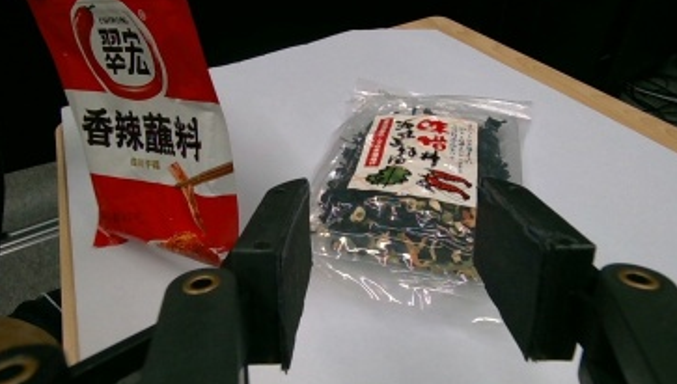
the spot at pixel x=276, y=34 to the spice bag at x=411, y=191 straight line	1001mm
straight-line distance the red packet at x=142, y=107 to the spot at pixel x=491, y=314	261mm
the spice bag at x=411, y=191 camera range	309mm
